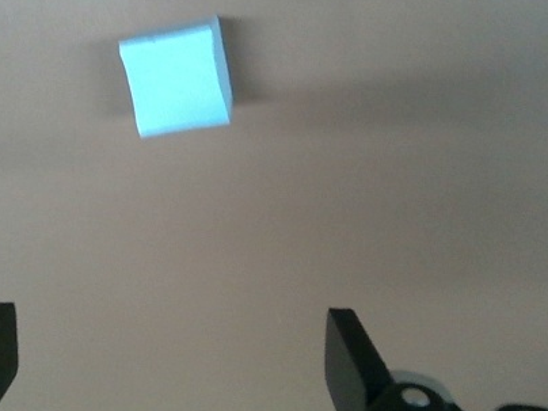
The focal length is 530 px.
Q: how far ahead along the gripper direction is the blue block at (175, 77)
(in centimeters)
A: The blue block at (175, 77) is 16.1 centimeters ahead.
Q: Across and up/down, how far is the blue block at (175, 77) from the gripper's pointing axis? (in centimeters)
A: Move the gripper 0.8 centimeters to the left and 8.5 centimeters up.
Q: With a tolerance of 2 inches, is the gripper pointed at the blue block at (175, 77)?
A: No.
